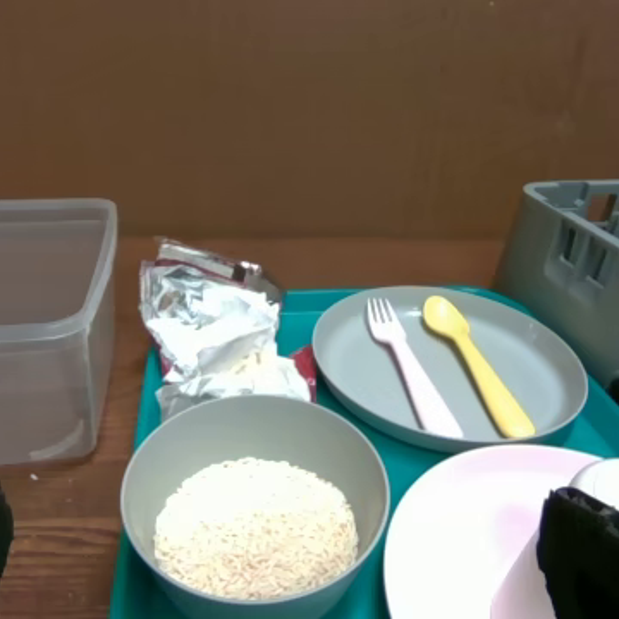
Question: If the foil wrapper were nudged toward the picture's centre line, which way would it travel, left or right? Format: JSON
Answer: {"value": "right"}

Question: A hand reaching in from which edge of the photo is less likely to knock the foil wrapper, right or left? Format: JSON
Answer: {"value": "right"}

